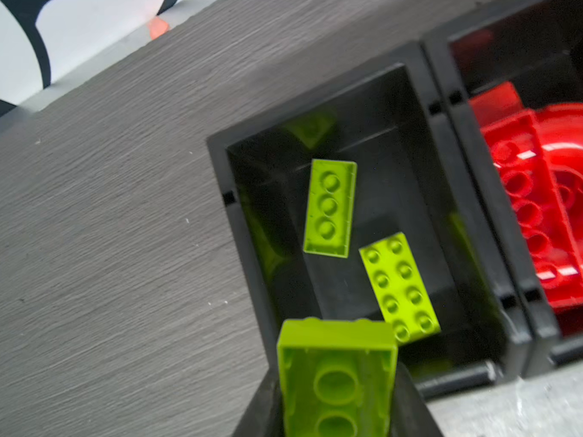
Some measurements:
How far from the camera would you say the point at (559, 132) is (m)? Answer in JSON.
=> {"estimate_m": 0.13}
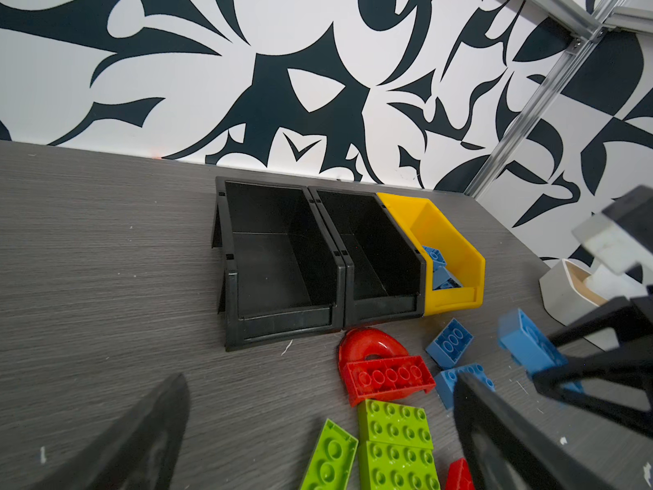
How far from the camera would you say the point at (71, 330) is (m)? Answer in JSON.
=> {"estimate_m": 0.24}
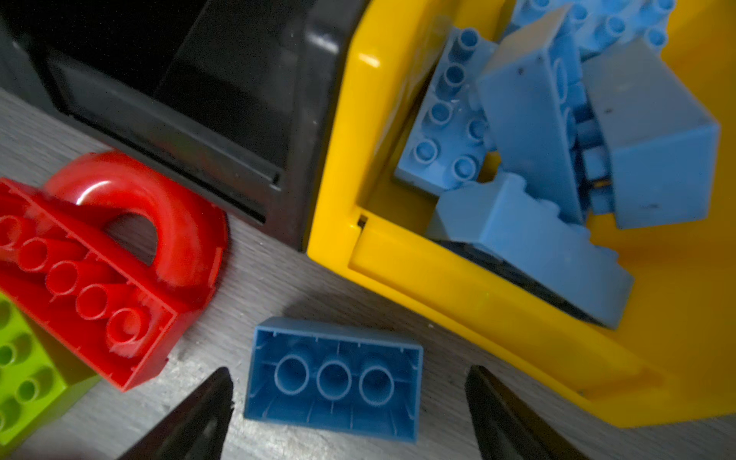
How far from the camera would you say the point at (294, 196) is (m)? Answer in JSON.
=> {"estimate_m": 0.08}
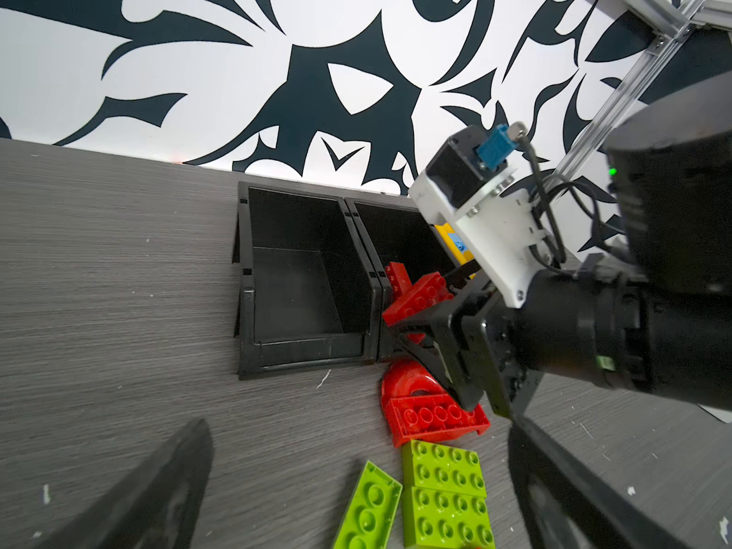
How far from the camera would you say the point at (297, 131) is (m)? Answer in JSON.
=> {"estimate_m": 0.50}
